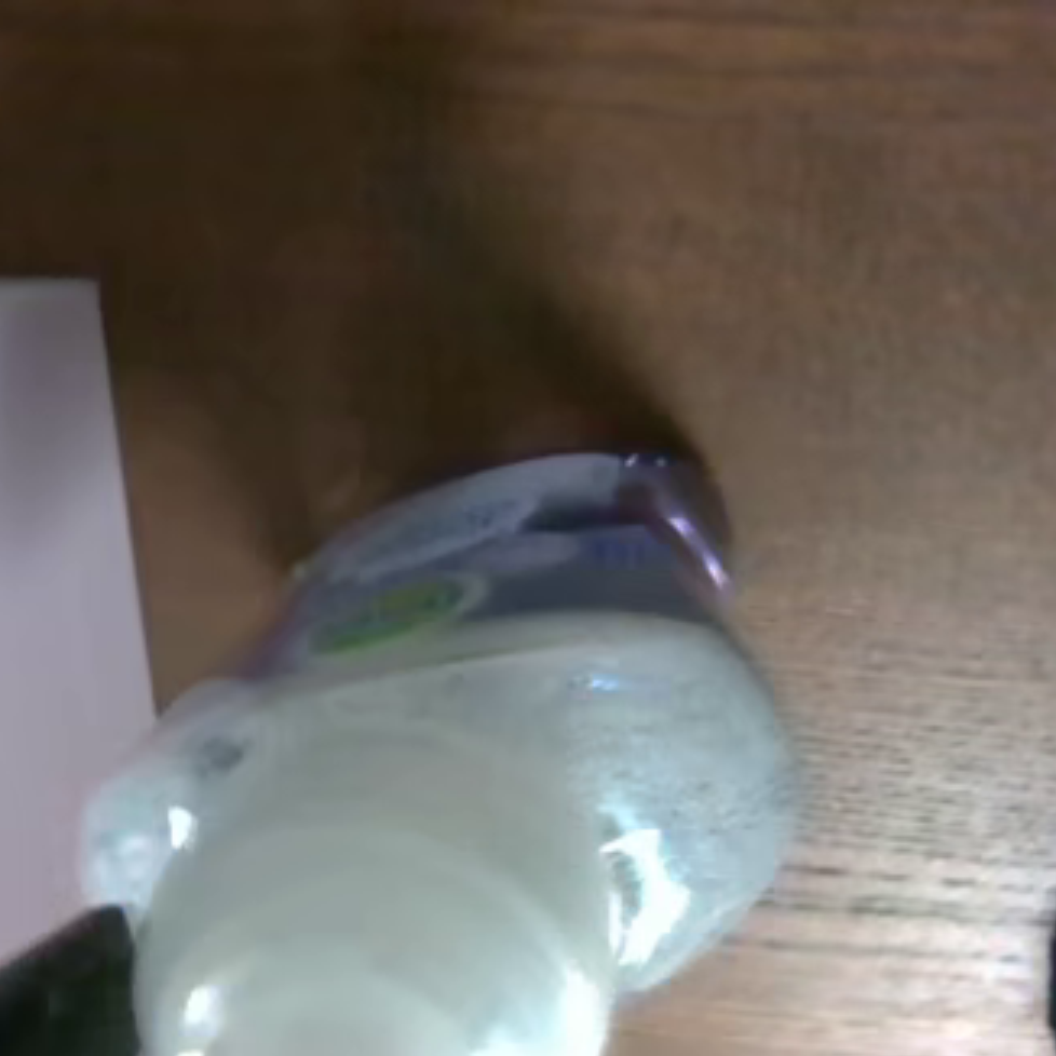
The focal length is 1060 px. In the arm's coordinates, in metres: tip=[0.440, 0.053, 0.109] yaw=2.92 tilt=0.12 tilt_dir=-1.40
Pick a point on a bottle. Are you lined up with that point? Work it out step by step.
Bottle: at (432, 830)
Going straight down, the gripper lands at: (555, 965)
Gap right in the image ≈ -0.010 m
Gap up in the image ≈ 0.017 m
Image right, in the arm's axes = (cos(yaw), sin(yaw)) = (cos(2.92), sin(2.92)) = (-0.976, 0.220)
Image up, in the arm's axes = (-sin(yaw), cos(yaw)) = (-0.220, -0.976)
Move = gap right × image right + gap up × image up = -0.010 × (-0.976, 0.220) + 0.017 × (-0.220, -0.976) = (0.006, -0.019) m
New position = tip + move = (0.440, 0.053) + (0.006, -0.019) = (0.446, 0.034) m
Length of the move = √(0.006² + (-0.019)²) = 0.01992 m
Lined up (within 0.02 m)? 0.01992 < 0.02, so yes
